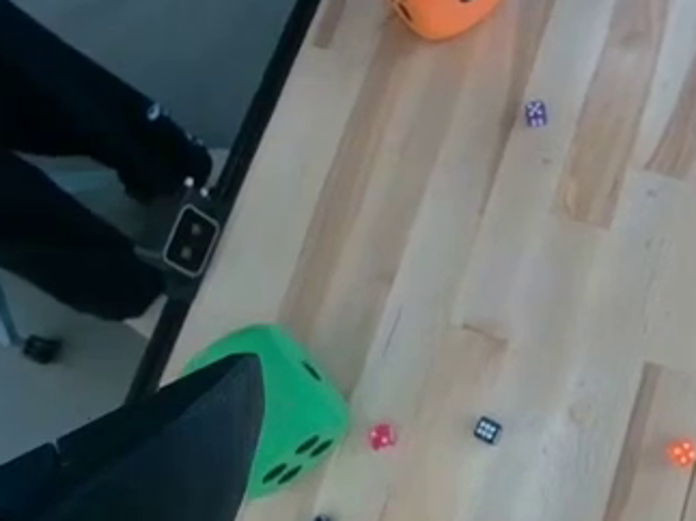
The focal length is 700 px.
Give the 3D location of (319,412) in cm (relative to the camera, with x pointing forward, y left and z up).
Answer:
(43.8, 1.5, -9.3)

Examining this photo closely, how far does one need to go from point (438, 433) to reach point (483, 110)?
9.25 inches

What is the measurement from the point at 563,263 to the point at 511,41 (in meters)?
0.180

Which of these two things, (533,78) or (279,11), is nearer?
(533,78)

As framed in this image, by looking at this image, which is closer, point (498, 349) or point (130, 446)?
point (130, 446)

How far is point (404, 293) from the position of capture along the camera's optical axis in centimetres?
48.9

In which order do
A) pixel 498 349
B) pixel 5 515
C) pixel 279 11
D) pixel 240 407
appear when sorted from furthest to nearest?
pixel 279 11 → pixel 498 349 → pixel 240 407 → pixel 5 515

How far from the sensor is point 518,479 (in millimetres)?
430

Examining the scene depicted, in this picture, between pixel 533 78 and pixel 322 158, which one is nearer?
pixel 533 78

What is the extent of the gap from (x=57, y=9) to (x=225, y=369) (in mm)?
1968

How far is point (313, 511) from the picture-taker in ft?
1.526

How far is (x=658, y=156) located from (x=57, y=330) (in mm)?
1350

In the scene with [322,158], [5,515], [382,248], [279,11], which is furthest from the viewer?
[279,11]

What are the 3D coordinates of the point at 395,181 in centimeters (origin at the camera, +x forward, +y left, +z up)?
(51.6, -3.6, 5.8)

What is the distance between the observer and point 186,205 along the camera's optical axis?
50.4cm

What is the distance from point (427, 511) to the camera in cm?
44.2

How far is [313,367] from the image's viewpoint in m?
0.467

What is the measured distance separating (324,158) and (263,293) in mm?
111

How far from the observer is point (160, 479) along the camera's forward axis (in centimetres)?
8.1

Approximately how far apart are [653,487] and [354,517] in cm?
19.0

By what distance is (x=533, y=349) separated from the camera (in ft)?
1.477

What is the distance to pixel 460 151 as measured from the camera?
0.508 meters

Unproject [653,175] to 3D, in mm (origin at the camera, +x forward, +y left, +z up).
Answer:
(458, -211, 59)
